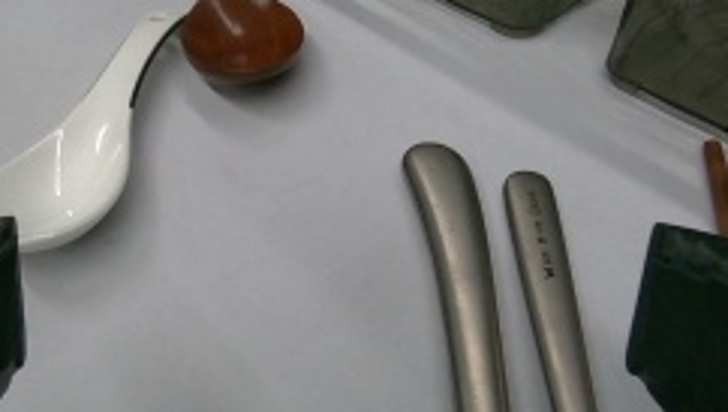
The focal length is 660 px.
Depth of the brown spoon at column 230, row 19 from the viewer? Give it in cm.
22.1 centimetres

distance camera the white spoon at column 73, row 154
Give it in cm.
18.3 centimetres

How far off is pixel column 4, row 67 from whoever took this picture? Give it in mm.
231 millimetres

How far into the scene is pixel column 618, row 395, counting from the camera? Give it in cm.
15.1 centimetres

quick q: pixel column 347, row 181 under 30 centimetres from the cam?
yep

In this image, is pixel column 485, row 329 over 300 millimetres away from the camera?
nope

